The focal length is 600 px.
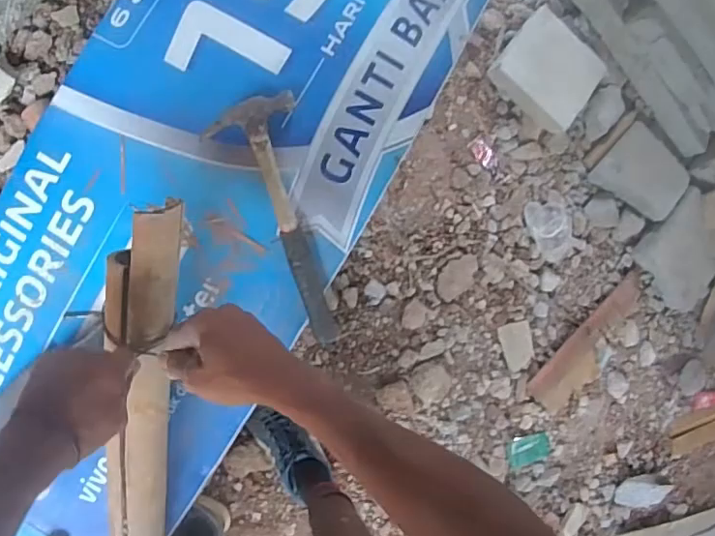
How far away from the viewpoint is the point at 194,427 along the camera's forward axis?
672 mm

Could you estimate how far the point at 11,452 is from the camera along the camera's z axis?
33.7cm

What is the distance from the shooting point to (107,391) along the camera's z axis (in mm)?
406

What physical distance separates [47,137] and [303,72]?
0.312m

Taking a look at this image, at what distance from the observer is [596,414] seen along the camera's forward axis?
1.321 meters

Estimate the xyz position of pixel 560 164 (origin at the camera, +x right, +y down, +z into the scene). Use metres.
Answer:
(0.462, -0.223, 1.274)

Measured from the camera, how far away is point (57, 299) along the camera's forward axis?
2.060 ft

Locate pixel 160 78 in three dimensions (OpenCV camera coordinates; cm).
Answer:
(-22.2, -21.7, 62.9)

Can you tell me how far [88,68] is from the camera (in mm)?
622

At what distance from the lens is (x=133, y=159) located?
62.9cm

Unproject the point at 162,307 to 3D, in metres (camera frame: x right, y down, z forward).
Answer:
(-0.167, 0.036, 0.493)

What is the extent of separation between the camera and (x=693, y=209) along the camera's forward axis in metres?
1.245

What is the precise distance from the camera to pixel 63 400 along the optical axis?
0.372 m
